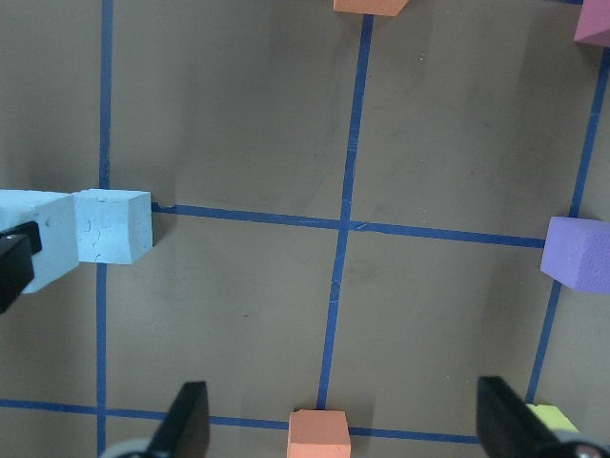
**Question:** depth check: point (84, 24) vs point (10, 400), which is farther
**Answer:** Point (10, 400)

